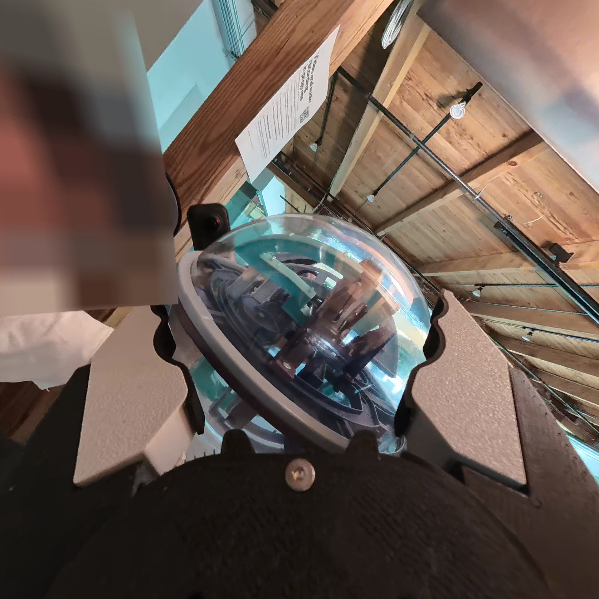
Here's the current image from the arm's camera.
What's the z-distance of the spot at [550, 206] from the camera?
95.8 inches
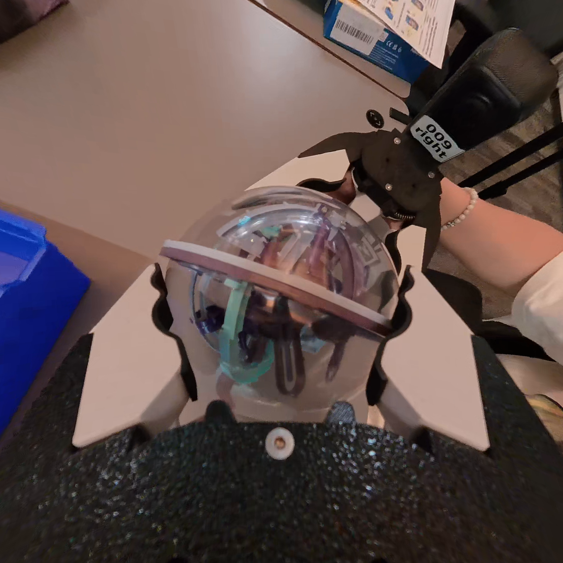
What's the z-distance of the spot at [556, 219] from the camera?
79.6 inches
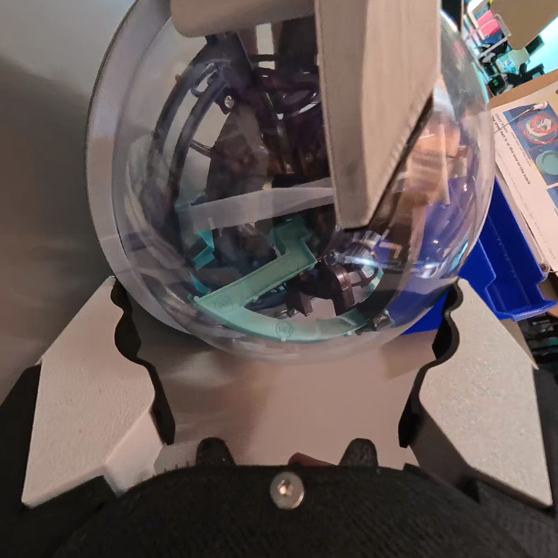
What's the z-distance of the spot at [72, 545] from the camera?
1.7 inches
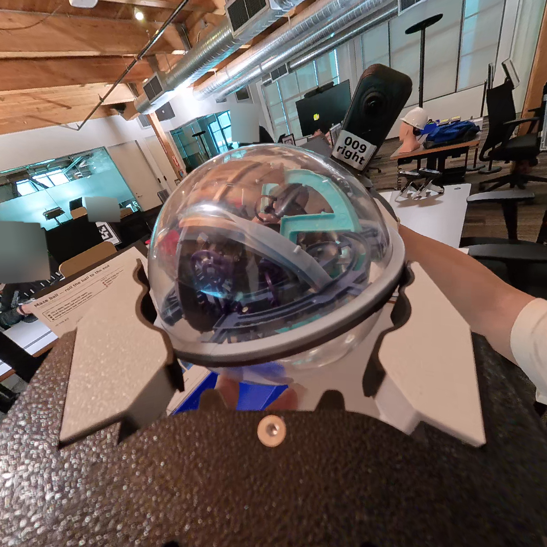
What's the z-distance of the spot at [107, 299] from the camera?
3.6 inches
